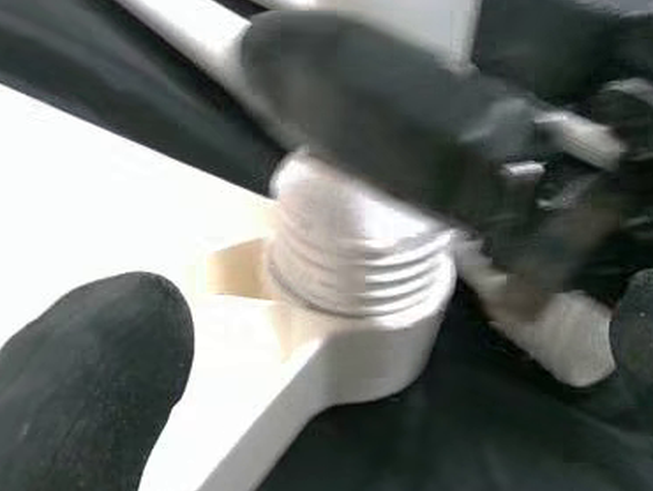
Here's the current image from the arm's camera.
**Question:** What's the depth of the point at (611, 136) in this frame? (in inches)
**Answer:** 4.7 inches.

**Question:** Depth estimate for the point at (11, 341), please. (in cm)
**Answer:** 7.4 centimeters.

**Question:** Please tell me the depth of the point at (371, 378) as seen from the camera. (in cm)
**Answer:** 20.1 centimeters.

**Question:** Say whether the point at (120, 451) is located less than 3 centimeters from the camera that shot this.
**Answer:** No.

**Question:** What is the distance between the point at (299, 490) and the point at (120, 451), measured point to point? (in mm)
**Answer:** 131 millimeters.

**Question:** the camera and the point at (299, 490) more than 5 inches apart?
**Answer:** Yes.

